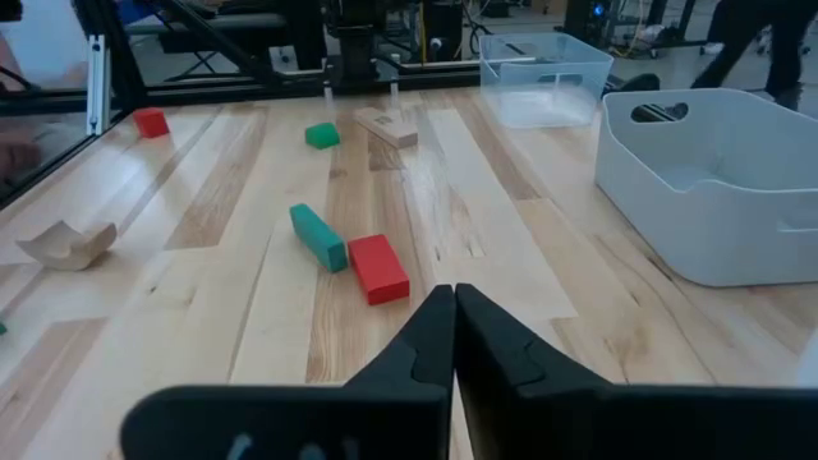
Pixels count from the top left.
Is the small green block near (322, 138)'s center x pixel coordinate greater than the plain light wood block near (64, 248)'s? yes
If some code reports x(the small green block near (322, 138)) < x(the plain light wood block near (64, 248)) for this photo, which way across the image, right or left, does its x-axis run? left
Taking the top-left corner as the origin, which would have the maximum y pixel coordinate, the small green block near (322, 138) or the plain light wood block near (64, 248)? the plain light wood block
